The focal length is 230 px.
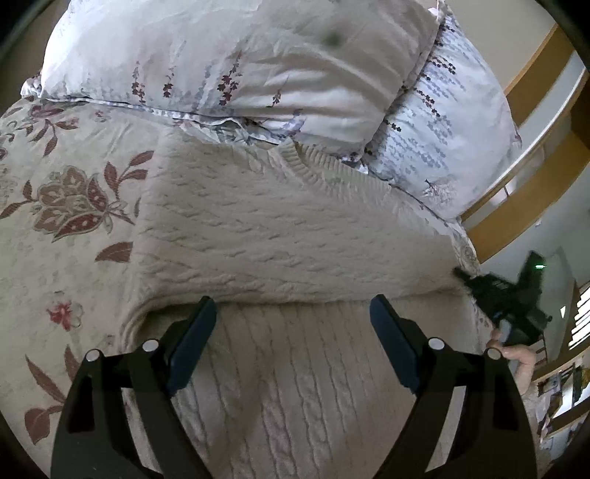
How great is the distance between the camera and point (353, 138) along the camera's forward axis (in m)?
0.285

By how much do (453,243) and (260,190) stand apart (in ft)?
1.723

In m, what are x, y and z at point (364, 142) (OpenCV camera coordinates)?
(0.106, -0.147, 0.306)

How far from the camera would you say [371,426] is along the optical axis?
0.121m

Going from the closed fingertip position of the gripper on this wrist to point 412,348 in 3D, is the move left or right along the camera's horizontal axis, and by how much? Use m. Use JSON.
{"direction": "right", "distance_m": 0.045}

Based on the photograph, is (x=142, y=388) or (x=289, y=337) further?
(x=289, y=337)

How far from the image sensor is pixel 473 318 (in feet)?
0.989

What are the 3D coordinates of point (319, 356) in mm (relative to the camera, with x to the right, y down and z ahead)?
(18, 79, 140)

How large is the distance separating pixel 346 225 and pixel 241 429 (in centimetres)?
21.3

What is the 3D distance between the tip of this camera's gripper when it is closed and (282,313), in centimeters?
2.3

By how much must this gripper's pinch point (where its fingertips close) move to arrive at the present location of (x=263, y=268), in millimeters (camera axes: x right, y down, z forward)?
(-21, -15, 30)

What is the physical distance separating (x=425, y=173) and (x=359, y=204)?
21.4cm

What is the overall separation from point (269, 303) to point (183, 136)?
0.585 feet

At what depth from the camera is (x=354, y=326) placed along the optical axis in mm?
171

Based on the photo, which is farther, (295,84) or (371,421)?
(295,84)

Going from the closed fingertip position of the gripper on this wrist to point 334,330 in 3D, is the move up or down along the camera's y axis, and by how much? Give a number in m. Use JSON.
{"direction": "down", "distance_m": 0.032}

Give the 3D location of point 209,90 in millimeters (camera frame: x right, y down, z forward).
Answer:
(-88, -157, 188)

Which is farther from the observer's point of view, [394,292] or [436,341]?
[394,292]

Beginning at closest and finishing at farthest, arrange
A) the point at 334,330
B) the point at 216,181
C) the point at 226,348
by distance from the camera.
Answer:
the point at 226,348, the point at 334,330, the point at 216,181

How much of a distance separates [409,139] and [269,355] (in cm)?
39.3

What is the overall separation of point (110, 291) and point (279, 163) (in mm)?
209

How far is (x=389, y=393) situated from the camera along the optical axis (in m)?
0.146

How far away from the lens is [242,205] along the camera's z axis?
18.5 centimetres

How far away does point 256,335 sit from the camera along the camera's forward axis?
0.419 ft

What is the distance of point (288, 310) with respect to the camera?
150 millimetres

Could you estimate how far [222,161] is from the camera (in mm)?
201

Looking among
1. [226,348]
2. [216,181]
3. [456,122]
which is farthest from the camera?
[456,122]
